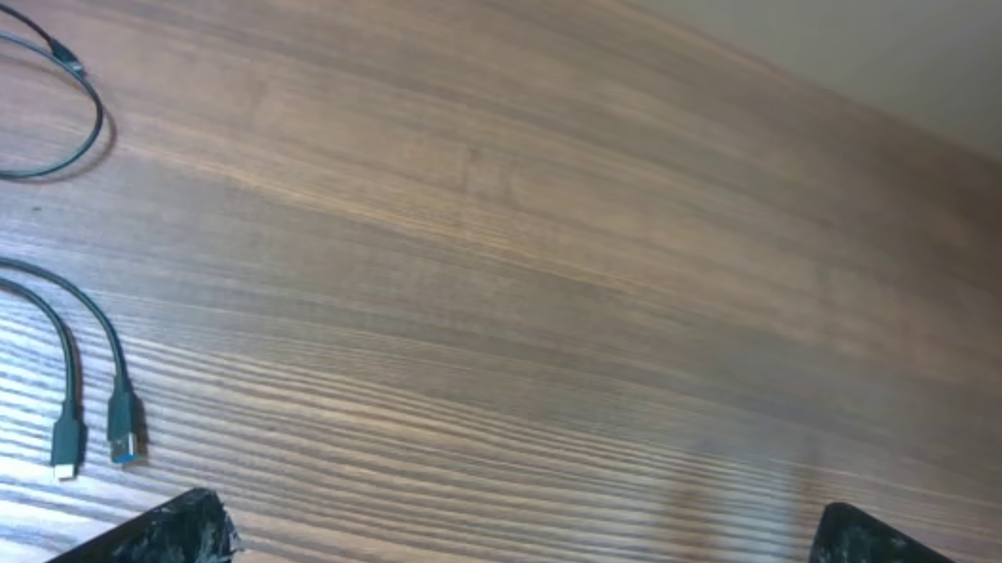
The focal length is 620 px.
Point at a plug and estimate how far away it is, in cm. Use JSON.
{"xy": [69, 429], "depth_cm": 32.0}
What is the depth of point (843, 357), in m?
0.576
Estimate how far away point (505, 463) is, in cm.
40.7
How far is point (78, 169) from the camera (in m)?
0.383
